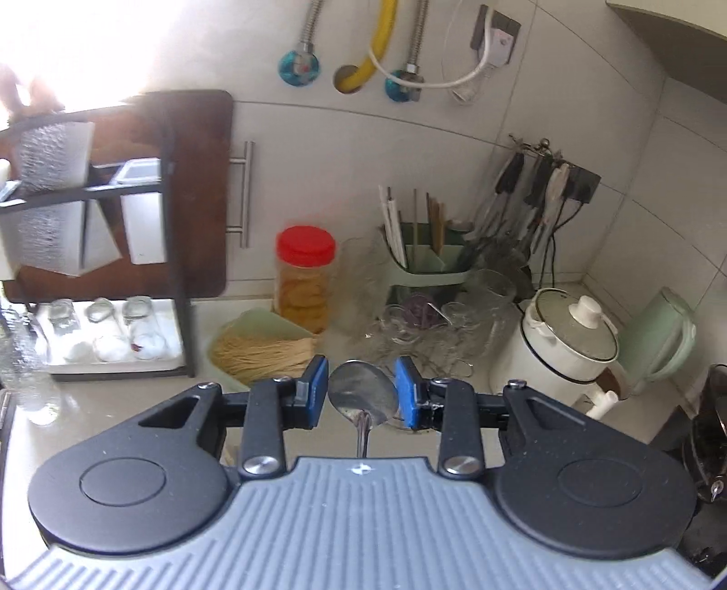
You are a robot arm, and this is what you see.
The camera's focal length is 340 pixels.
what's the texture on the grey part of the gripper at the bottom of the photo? straight parallel ridges
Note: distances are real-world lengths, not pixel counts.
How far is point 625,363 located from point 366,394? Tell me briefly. About 0.767 m, straight-line.
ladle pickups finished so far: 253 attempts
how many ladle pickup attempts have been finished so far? 253 attempts have been finished so far.
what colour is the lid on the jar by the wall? the jar's lid is red.
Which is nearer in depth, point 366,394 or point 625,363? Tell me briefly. That would be point 366,394.
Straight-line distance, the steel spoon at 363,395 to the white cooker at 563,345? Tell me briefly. It comes to 0.380 m.
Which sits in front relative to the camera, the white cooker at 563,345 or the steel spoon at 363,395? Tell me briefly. The steel spoon is closer.
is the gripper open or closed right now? open, with a gap between the tips
